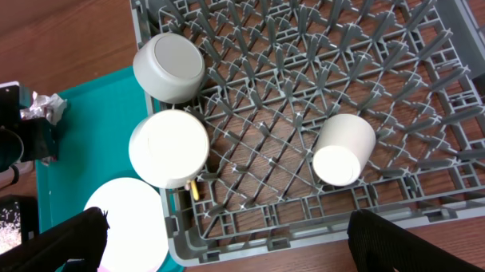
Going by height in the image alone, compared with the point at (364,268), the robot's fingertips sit higher.
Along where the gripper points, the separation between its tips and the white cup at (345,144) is 20.3cm.
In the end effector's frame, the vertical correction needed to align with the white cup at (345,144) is 7.7cm down.
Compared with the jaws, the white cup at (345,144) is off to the right.
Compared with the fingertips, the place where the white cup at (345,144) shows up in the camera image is higher.
